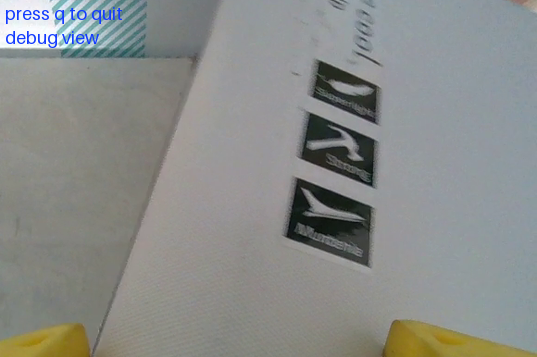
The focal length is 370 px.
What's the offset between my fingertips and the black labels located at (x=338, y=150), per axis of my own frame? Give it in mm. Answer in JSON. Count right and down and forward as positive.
{"right_mm": 37, "down_mm": -32, "forward_mm": 61}
